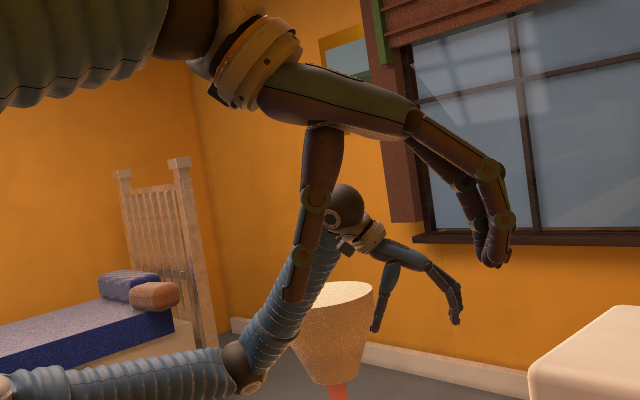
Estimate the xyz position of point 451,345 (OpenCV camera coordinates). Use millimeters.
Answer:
(757, 838, 3377)

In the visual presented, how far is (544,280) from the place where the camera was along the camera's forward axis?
2.884 m

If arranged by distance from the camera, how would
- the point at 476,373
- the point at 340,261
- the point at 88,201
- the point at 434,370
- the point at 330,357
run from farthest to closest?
1. the point at 88,201
2. the point at 340,261
3. the point at 434,370
4. the point at 476,373
5. the point at 330,357

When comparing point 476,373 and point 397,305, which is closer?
point 476,373

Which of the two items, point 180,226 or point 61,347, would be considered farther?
point 180,226

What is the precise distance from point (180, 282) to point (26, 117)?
1.708 metres

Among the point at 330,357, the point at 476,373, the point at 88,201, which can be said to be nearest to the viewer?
the point at 330,357

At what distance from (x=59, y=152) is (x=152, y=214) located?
1.094 m

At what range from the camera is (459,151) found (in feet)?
1.201

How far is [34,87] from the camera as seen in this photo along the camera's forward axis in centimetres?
30.0

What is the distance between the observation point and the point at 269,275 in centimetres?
459.7

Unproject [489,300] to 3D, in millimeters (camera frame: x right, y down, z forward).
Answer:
(907, 538, 3138)

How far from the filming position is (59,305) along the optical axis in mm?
4186

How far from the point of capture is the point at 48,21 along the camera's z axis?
0.952 feet

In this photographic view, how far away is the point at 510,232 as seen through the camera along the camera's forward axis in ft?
1.228

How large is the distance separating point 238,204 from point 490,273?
7.545 feet

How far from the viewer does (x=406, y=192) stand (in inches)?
127.70

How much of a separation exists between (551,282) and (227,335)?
295.8 cm

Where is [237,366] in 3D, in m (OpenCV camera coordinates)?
(-0.172, 0.348, 1.225)

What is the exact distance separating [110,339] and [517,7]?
2.571 m

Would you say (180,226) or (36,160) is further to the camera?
(36,160)

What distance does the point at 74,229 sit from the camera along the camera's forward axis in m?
4.278

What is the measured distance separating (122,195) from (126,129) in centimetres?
83.6
